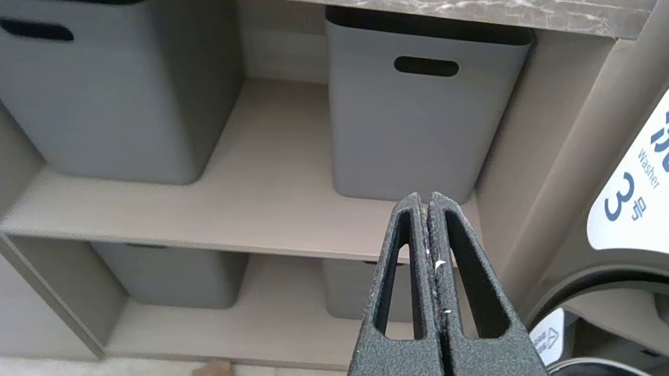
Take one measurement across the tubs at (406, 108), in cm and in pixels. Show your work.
Real size ≈ 23.7 cm
Edges: (328, 100), (502, 118)
Apparent size = √((502 − 328)² + (118 − 100)²) = 175 px
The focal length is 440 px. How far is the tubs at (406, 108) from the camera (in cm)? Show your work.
Depth = focal length × real size ÷ apparent size = 440 × 23.7 ÷ 175 = 59.6 cm
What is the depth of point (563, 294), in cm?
43.1
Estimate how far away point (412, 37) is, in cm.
50.0
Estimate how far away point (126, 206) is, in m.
0.68
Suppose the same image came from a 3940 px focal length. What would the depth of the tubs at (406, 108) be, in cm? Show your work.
Depth = focal length × real size ÷ apparent size = 3940 × 23.7 ÷ 175 = 533.6 cm
